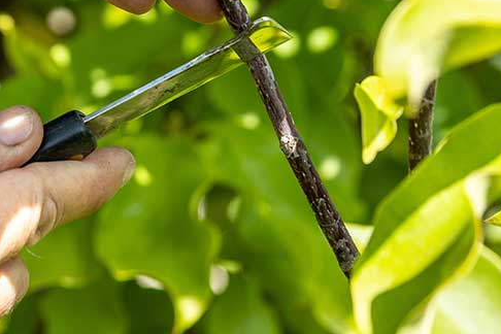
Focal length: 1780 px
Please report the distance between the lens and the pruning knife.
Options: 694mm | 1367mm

694mm

